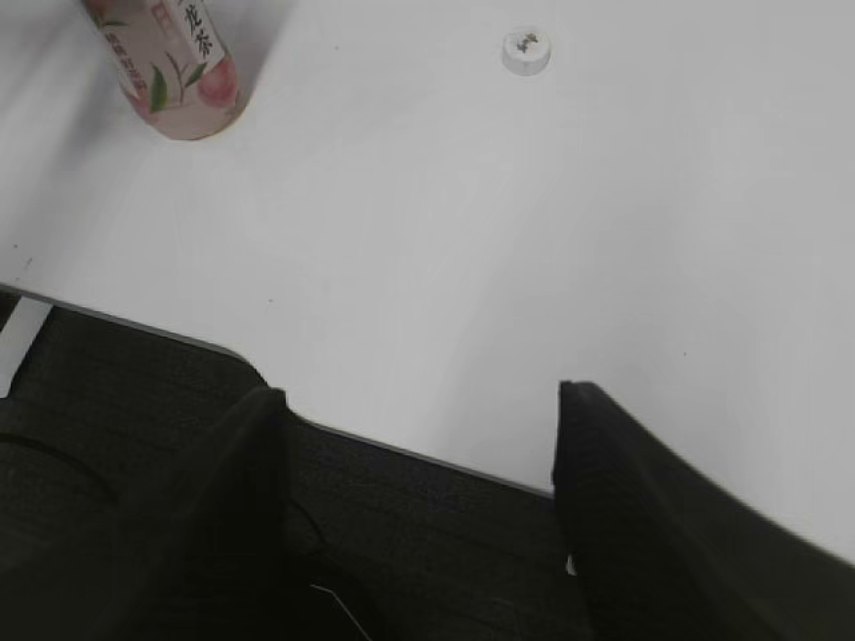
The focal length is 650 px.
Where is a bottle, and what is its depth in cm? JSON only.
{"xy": [174, 63], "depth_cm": 34.0}
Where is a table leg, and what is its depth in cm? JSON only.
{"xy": [19, 333], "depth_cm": 120.8}
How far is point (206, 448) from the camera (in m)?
0.093
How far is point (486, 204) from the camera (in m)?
0.374
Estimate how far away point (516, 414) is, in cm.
32.8
